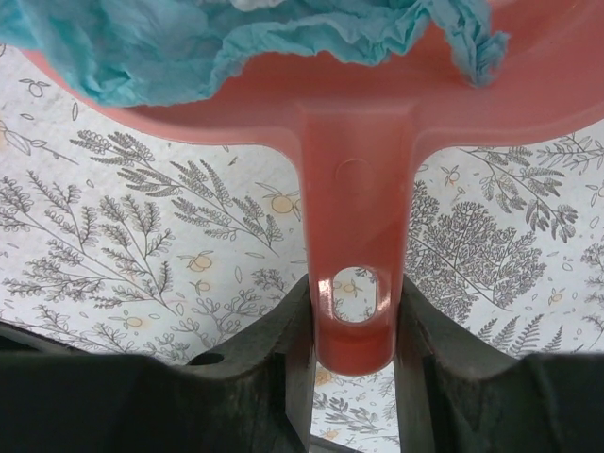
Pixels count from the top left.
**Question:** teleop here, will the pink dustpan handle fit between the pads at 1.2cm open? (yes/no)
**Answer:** no

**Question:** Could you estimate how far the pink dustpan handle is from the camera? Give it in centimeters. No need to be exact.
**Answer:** The pink dustpan handle appears at a camera distance of 9cm.

